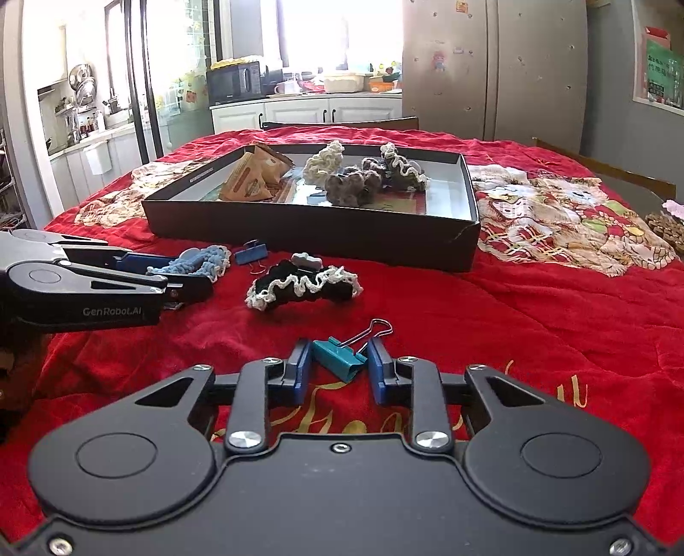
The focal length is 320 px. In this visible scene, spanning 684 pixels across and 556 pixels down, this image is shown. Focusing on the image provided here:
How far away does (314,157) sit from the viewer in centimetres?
33.3

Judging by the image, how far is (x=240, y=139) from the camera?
67.1 cm

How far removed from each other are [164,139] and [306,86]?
1.03m

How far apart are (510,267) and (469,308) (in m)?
0.07

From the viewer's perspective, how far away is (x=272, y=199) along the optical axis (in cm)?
34.6

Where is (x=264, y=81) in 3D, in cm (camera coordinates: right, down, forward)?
(-50.8, -126.4, 182.7)

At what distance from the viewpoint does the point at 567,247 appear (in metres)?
0.25

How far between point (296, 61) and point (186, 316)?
2479mm

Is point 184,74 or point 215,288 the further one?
point 184,74

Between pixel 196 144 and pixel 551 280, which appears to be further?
pixel 196 144

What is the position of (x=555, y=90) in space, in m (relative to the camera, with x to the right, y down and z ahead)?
(0.987, -0.823, 1.041)

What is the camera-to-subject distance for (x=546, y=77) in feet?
3.35

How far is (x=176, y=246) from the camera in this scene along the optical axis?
0.926 ft

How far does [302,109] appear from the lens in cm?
181.2

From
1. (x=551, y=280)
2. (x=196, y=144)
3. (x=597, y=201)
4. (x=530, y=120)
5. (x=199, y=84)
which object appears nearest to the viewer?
(x=551, y=280)

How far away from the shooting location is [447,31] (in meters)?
1.06

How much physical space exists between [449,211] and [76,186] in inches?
155.41

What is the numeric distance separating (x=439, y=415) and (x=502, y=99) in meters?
1.53

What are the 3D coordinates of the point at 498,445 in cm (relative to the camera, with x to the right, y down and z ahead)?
(3.1, 3.4, 5.0)

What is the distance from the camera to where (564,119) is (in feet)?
3.59

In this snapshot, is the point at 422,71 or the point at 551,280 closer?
the point at 551,280

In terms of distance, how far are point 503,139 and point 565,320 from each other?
1393mm

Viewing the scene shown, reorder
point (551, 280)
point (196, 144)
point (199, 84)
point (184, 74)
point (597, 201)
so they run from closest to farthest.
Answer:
point (551, 280), point (597, 201), point (196, 144), point (184, 74), point (199, 84)
